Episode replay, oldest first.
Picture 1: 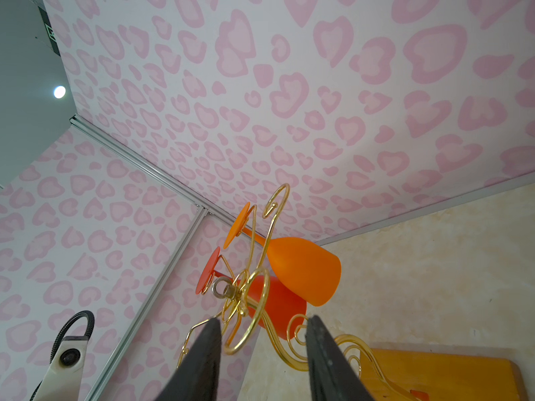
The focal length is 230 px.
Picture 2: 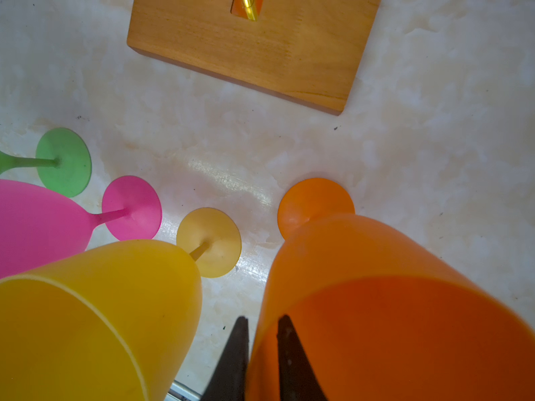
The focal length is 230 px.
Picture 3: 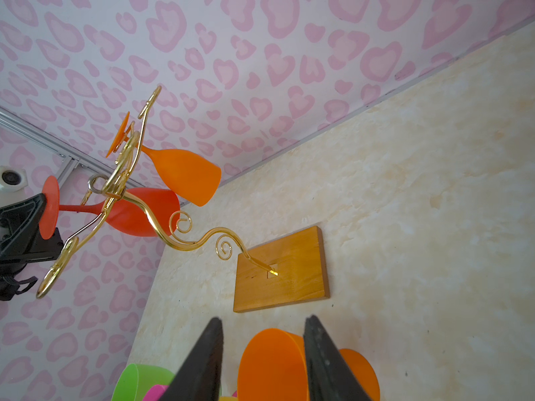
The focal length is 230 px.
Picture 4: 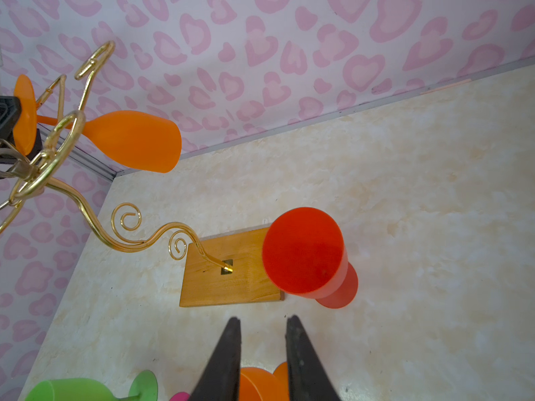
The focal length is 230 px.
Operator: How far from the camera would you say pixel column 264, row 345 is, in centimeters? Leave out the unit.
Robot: 35.4
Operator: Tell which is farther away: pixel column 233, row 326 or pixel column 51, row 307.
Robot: pixel column 51, row 307
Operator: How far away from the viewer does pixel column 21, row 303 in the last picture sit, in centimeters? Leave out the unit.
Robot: 61.9
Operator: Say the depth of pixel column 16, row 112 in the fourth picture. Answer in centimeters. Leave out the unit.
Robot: 22.9
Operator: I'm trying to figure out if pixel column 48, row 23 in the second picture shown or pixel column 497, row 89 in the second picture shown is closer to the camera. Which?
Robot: pixel column 497, row 89 in the second picture shown
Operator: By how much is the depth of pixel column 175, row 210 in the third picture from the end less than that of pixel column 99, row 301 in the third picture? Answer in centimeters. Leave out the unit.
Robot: 49.5
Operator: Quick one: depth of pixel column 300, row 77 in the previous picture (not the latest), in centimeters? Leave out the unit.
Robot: 49.6
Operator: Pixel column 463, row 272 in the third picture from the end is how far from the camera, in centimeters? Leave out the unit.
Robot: 22.1
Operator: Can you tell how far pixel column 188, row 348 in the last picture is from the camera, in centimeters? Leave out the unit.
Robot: 40.5
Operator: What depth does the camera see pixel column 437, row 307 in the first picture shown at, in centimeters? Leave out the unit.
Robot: 37.4
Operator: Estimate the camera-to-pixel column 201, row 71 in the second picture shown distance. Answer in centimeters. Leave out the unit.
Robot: 21.8
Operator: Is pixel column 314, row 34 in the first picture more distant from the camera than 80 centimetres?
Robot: nope
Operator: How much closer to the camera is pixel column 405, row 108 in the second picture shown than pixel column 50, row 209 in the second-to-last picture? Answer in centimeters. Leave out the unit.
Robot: 7.6
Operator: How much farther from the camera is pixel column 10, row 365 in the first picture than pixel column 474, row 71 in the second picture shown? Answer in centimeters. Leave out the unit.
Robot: 37.3
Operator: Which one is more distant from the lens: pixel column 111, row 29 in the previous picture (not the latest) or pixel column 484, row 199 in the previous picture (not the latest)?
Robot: pixel column 111, row 29 in the previous picture (not the latest)
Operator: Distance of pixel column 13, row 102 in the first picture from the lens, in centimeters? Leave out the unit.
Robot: 167.2
